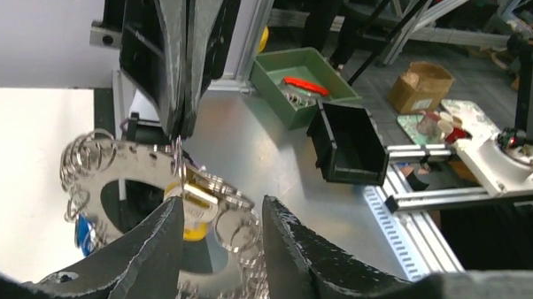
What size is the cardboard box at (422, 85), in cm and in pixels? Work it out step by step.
True size ≈ 38.7 cm
Edge pixels: (402, 113), (438, 65)
Apparent size = √((438 − 402)² + (113 − 65)²) = 60 px
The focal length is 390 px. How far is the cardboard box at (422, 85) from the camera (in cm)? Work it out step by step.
Distance = focal length × true size / apparent size = 390 × 38.7 / 60 = 251.6 cm
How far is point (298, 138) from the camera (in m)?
0.828
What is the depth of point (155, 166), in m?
0.189
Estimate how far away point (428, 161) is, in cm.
86.5
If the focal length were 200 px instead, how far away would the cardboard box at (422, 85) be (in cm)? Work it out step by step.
Distance = focal length × true size / apparent size = 200 × 38.7 / 60 = 129.0 cm
